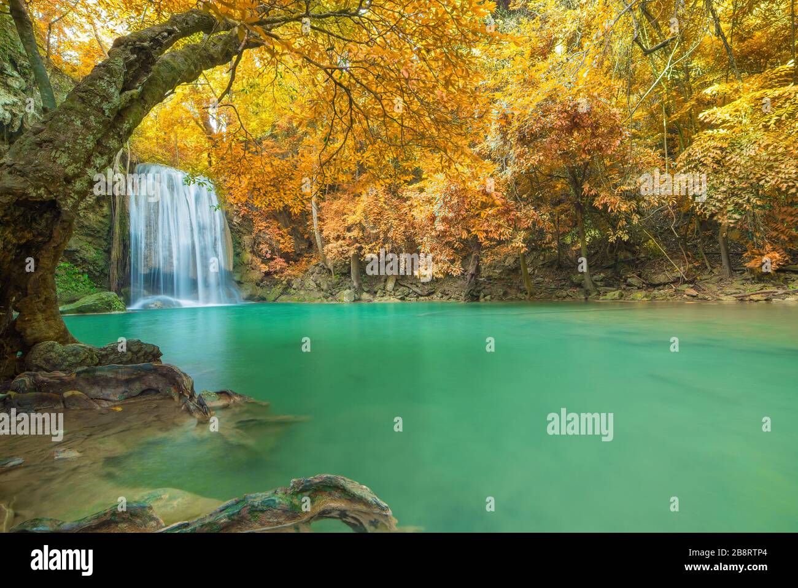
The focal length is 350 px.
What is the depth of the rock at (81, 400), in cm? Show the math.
Opposite edges: (63, 403), (98, 404)
Physical size ≈ 32.9 cm
Apparent size = √((98 − 63)² + (404 − 403)²) = 35 px
Distance = focal length × physical size / apparent size = 350 × 32.9 / 35 = 329.0 cm
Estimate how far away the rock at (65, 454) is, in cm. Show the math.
Opposite edges: (53, 454), (81, 453)
Physical size ≈ 19.1 cm
Apparent size = √((81 − 53)² + (454 − 453)²) = 28 px
Distance = focal length × physical size / apparent size = 350 × 19.1 / 28 = 238.8 cm
